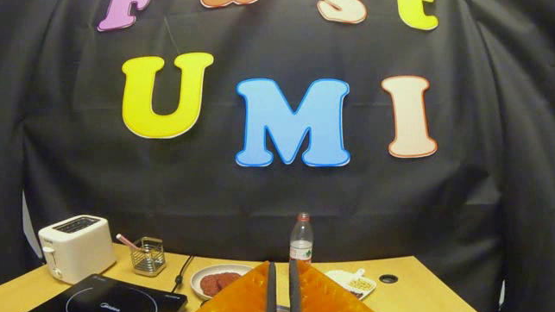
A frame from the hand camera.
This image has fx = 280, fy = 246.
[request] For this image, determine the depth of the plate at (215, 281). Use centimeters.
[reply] 63.9 centimeters
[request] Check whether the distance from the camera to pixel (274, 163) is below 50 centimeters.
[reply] No
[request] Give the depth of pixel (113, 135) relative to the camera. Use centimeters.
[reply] 84.7 centimeters
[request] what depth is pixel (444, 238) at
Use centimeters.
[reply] 78.4 centimeters
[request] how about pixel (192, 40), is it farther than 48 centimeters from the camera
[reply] Yes
